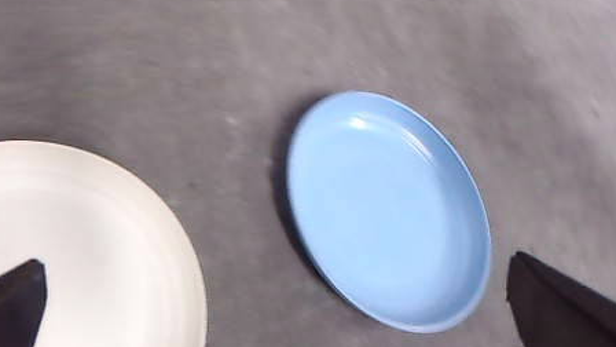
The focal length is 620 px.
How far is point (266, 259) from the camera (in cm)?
45.4
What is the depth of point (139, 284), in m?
0.400
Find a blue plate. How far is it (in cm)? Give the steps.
Pixel: (389, 215)
Edges: (331, 97), (446, 328)
Size in the image = √((446 − 331)² + (328 − 97)²) = 258 px
Physical size ≈ 20.3 cm
Distance = focal length × physical size ÷ size in the image = 620 × 20.3 ÷ 258 = 48.8 cm
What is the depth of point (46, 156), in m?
0.397
